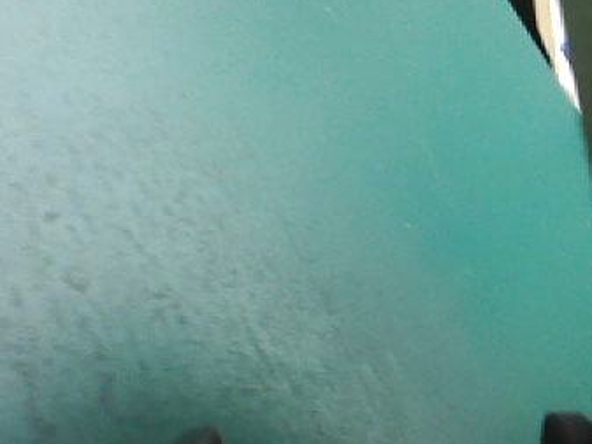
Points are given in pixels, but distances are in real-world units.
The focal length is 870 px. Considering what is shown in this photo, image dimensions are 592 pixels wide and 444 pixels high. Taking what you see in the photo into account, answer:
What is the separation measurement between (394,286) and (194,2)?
18.0 centimetres

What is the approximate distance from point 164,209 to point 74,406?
103mm

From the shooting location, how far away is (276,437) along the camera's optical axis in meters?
0.33

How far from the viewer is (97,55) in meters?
0.39

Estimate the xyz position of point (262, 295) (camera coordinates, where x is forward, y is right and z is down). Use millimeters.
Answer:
(374, -14, 32)

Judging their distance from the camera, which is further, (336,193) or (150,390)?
(336,193)

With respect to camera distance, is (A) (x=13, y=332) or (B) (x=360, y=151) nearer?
(A) (x=13, y=332)

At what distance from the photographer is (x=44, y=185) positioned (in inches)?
12.82

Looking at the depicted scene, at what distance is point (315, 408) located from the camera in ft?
1.17

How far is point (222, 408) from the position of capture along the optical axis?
1.061ft

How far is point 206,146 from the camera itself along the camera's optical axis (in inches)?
15.88

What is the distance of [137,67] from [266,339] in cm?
13.7

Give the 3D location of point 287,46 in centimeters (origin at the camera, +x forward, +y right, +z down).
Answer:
(50.4, -0.5, -10.0)

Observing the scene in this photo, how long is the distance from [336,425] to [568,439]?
0.26 meters

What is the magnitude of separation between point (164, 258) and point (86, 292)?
0.04 metres

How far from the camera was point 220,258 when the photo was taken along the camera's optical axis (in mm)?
368

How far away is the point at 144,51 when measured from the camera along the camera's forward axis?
0.41 metres

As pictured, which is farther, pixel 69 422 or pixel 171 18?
pixel 171 18

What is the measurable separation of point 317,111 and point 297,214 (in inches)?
3.47

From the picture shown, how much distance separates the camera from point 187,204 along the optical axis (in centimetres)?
37.3

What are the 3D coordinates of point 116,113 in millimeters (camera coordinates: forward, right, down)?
(374, -74, -45)
